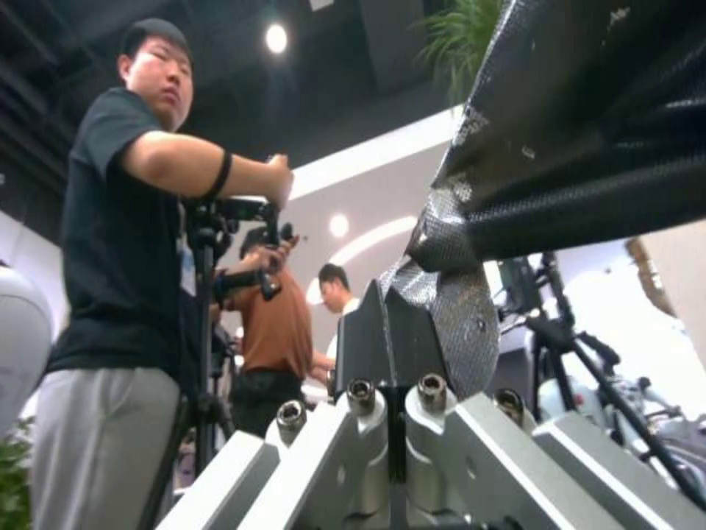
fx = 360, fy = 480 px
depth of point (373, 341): 11.8 cm
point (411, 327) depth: 12.1 cm
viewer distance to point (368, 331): 12.3 cm
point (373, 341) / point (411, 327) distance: 1.4 cm
